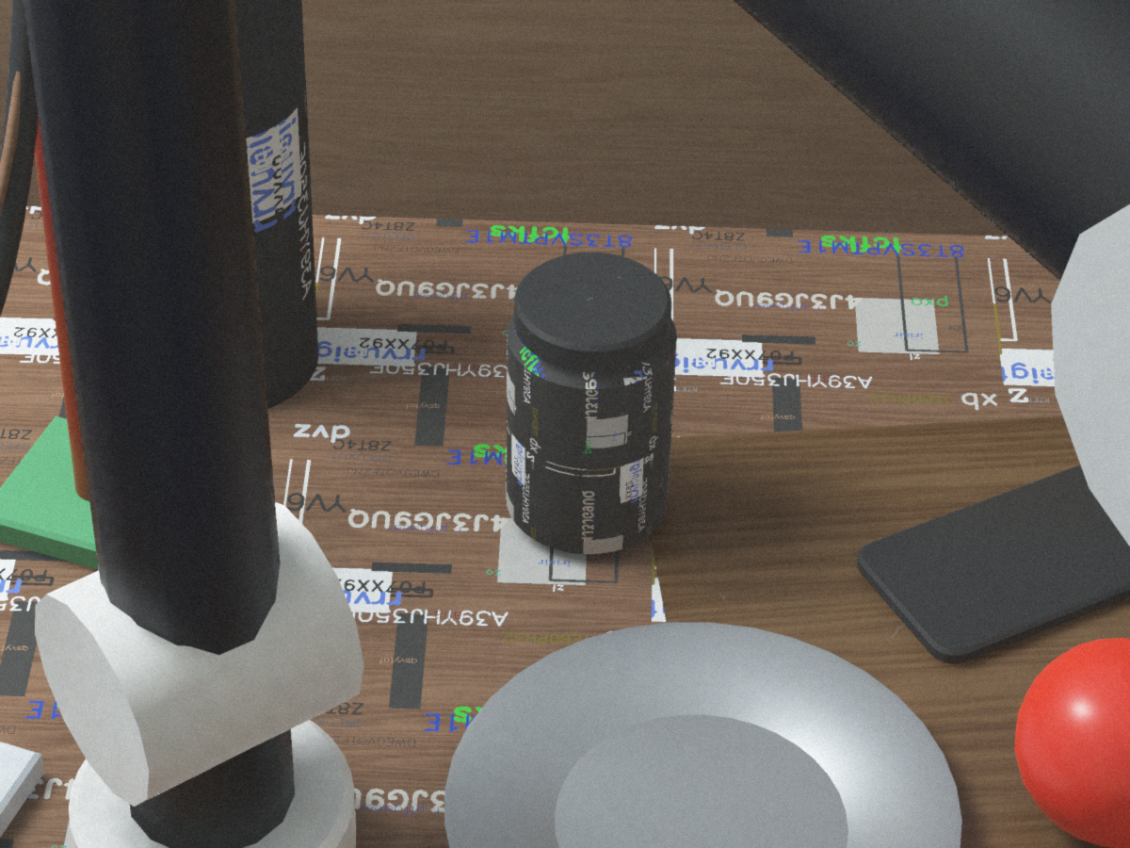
Looking through the camera, the jar is about one hundred twenty-six centimetres away.
The breadth of the jar is about seven centimetres.
The object referred to as the jar is roughly thirteen centimetres long.
